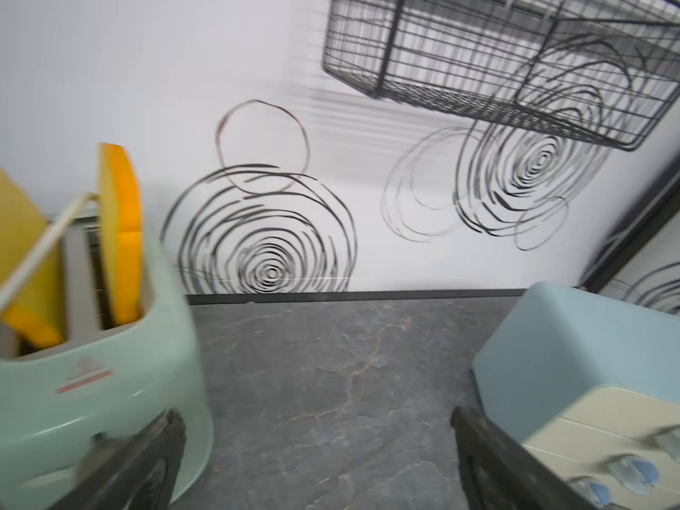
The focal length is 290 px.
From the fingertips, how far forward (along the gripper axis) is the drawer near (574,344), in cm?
13.9 centimeters
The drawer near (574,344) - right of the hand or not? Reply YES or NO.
YES
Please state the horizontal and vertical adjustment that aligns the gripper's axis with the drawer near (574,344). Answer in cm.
23.8 centimeters to the right and 9.8 centimeters down
